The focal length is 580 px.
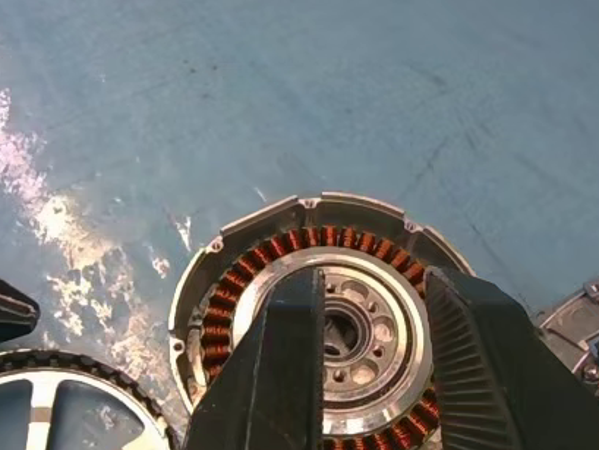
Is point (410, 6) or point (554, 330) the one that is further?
point (410, 6)

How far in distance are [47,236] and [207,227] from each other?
6.2cm

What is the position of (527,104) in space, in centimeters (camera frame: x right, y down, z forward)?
(11.5, -6.0, 28.7)

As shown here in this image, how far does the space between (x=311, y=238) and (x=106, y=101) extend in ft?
0.46

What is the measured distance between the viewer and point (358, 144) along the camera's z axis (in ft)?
0.87

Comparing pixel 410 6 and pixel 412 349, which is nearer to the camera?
pixel 412 349

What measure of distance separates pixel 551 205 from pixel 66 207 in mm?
205

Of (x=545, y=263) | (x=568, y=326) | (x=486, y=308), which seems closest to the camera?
(x=486, y=308)

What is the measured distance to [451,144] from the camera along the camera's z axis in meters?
0.27

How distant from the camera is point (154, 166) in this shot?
0.25 meters

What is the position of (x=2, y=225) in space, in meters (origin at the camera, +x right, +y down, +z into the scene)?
(-0.118, 0.000, 0.230)

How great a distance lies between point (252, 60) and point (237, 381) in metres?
0.25

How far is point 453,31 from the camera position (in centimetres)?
31.8

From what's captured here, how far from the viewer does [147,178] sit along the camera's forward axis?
24.9 cm

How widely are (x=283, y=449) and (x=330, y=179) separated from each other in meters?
0.20

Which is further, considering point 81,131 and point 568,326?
point 81,131

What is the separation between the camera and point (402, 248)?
19.3cm

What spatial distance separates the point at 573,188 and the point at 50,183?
228 mm

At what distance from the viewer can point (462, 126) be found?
275 millimetres

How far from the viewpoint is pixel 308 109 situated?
0.912ft

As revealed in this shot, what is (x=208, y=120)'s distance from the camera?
270 millimetres

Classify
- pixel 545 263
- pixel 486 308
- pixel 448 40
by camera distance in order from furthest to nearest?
1. pixel 448 40
2. pixel 545 263
3. pixel 486 308

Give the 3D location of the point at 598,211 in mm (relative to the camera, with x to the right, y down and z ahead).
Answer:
(131, -6, 250)
